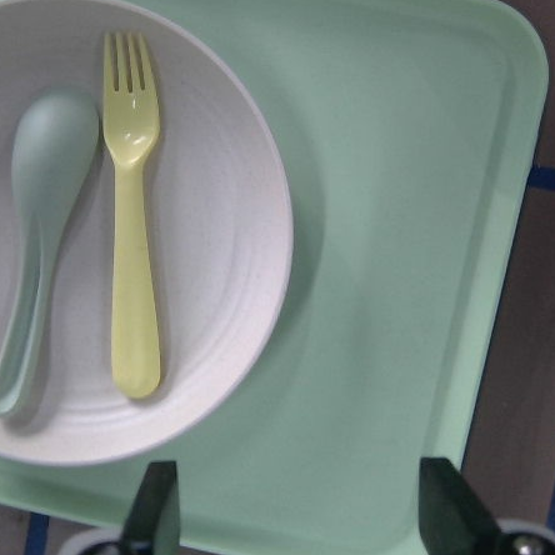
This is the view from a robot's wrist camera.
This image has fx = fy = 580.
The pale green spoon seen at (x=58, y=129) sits 250 mm from the camera.
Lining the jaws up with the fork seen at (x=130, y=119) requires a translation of 67 mm left and 117 mm up.
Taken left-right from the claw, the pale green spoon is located 97 mm left.
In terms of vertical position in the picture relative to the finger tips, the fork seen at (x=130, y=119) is further up.
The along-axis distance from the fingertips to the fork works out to 108 mm.
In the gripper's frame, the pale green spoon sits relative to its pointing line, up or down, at 112 mm up.
